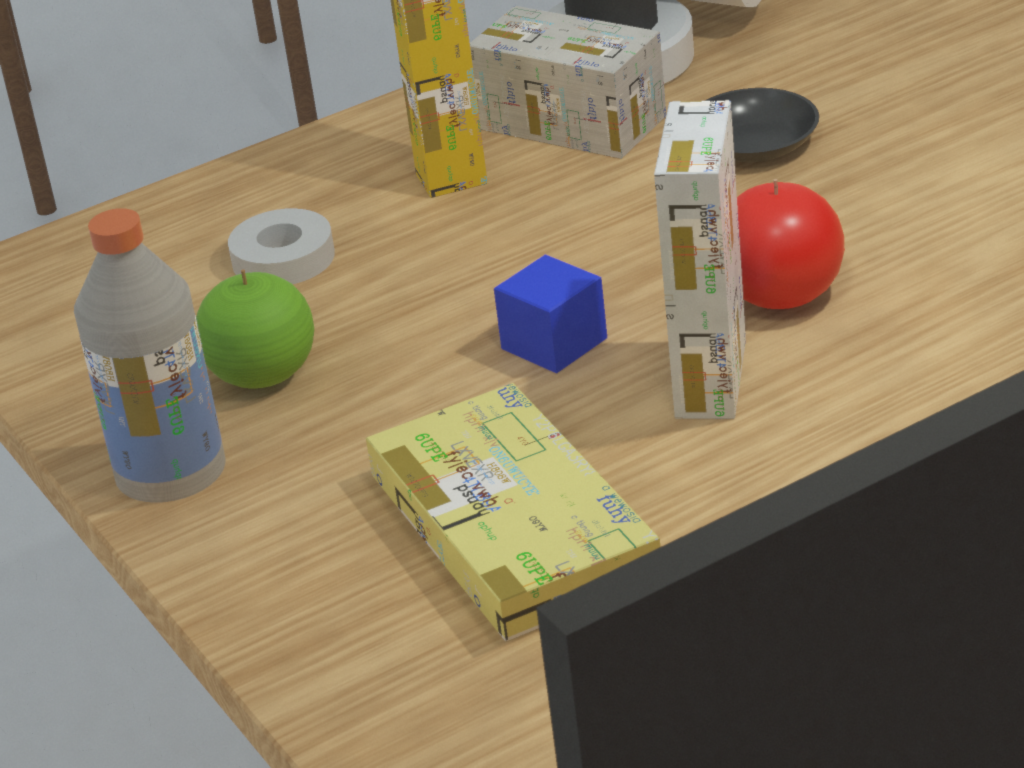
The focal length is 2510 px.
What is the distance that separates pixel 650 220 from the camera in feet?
5.70

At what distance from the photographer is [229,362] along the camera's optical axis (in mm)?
1581

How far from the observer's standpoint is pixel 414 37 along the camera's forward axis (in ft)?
5.65

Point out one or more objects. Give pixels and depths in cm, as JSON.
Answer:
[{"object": "box", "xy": [701, 258], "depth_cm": 147.1}, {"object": "bowl", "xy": [768, 122], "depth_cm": 182.3}]

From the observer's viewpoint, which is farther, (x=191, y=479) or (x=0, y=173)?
(x=0, y=173)

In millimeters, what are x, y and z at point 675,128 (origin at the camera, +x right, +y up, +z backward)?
(97, 151, -1482)

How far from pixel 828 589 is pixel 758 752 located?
2.88 inches

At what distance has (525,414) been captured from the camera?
59.49 inches

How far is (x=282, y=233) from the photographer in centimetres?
175.4

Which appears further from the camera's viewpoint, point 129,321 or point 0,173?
point 0,173

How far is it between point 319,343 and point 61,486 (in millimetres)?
204

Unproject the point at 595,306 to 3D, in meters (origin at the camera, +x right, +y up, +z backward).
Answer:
(0.053, 0.049, -1.600)

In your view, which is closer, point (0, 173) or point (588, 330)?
point (588, 330)

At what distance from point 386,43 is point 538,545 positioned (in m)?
2.47

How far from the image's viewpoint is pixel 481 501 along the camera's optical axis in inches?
56.88

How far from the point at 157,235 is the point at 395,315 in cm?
22.1

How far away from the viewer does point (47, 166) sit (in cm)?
358.8

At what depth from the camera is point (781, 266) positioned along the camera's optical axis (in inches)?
62.25
